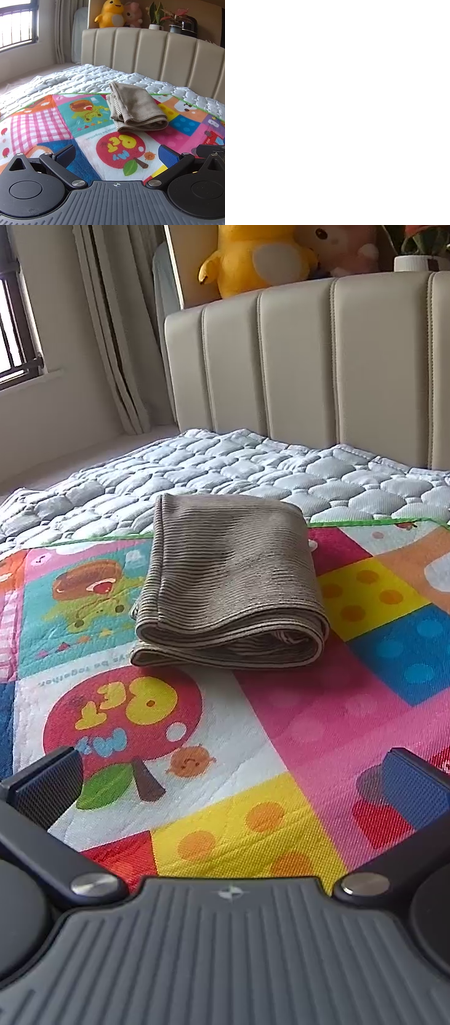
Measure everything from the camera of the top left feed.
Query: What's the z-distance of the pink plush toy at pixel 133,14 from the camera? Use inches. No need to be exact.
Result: About 41 inches.
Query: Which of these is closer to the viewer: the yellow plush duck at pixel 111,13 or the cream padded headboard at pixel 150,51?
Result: The cream padded headboard.
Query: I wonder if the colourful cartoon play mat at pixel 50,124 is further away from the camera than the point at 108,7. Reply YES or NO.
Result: NO.
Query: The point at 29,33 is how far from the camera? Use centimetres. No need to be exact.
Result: About 121 centimetres.
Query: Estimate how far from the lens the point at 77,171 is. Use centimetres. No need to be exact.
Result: About 25 centimetres.
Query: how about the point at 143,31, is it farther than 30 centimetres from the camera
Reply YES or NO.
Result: YES.
